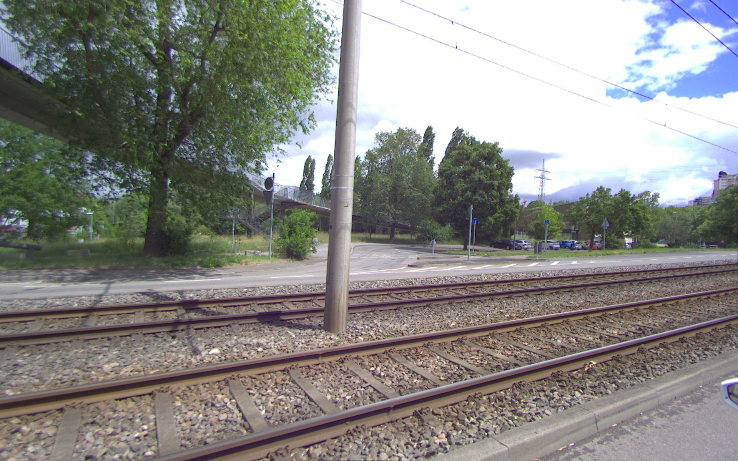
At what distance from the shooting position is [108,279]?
998 cm

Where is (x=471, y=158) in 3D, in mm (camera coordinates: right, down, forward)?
(9940, -7199, 37803)

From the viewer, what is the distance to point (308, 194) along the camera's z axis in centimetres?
3110

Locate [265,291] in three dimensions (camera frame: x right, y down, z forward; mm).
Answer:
(-2187, 1158, 7801)

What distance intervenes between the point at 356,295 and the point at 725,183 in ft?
286

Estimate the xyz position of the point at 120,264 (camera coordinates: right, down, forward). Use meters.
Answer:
(-8.83, 1.04, 13.28)

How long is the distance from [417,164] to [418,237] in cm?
1246

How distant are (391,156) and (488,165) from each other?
46.2ft

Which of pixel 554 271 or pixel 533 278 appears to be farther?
pixel 554 271

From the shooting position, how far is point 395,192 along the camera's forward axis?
46.5 meters

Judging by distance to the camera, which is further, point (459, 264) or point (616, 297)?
point (459, 264)

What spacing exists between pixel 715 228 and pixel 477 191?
5235 centimetres

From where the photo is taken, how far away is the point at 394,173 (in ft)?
152

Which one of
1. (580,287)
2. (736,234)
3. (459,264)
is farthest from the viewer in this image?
(736,234)

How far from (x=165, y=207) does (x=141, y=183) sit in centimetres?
204

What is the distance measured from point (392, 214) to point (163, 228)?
31766 millimetres

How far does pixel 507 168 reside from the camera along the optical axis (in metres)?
38.4

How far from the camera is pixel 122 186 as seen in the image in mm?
15160

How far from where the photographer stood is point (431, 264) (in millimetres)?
17630

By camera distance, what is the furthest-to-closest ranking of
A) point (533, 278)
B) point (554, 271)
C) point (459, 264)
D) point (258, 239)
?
point (258, 239)
point (459, 264)
point (554, 271)
point (533, 278)

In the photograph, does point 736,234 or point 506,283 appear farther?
point 736,234

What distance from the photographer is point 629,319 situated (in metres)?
7.05

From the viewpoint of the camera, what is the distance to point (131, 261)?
45.0ft
